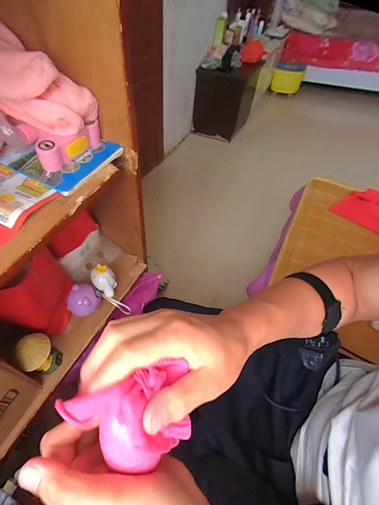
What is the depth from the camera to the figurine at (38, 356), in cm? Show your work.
Opposite edges: (14, 354), (62, 355)
Actual size parallel to the image plane ≈ 9.2 cm
Size in the image = sqrt((62 - 14)^2 + (355 - 354)^2) = 48 px
Focal length ≈ 250 px
Distance = focal length * actual size / size in the image = 250 * 9.2 / 48 = 47.9 cm
